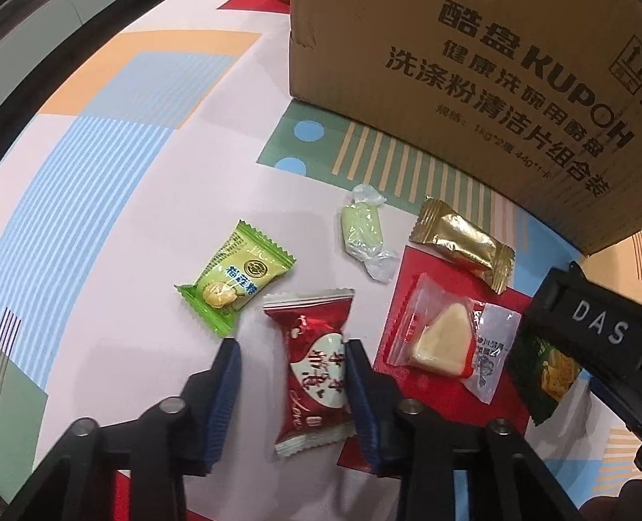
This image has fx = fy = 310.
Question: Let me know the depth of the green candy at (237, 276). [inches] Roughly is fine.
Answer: 5 inches

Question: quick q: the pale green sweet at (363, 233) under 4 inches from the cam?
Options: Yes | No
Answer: No

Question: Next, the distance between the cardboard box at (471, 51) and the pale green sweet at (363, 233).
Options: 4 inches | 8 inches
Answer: 4 inches

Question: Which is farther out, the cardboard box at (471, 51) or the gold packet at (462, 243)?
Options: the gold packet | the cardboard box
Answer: the gold packet

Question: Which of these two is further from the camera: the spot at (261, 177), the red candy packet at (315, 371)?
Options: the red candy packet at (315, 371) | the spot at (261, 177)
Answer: the spot at (261, 177)

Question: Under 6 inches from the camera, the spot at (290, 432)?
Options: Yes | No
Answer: Yes

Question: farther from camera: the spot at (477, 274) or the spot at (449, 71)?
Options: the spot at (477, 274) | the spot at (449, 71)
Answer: the spot at (477, 274)

